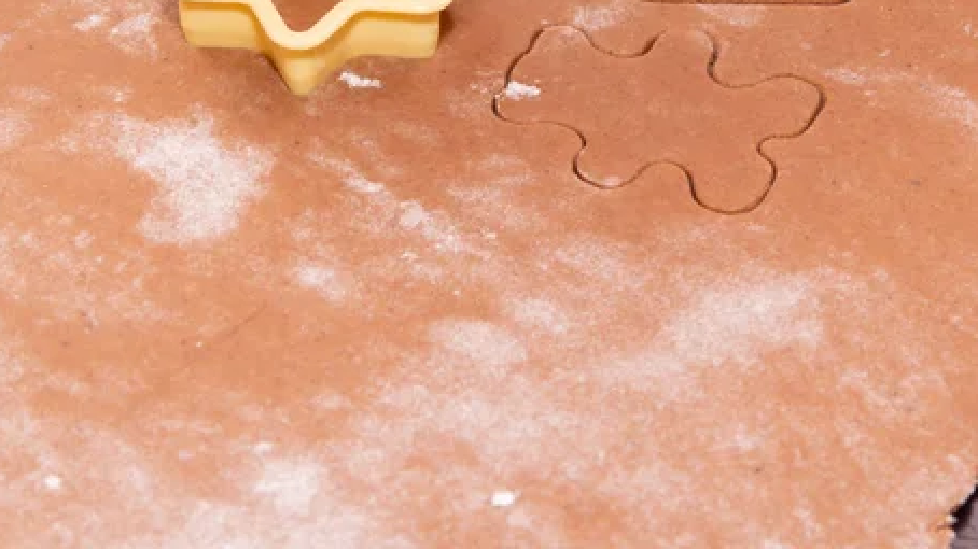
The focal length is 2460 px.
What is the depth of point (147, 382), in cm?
38.5
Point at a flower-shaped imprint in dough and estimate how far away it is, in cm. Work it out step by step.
Location: (660, 113)
Endpoints: (509, 78), (798, 134)
Span in the image = √((798 - 509)² + (134 - 78)²) = 294 px
Real span ≈ 5.1 cm
Depth = focal length × real span / span in the image = 2460 × 5.1 / 294 = 42.7 cm
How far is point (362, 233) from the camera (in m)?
0.406
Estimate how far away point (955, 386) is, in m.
0.391
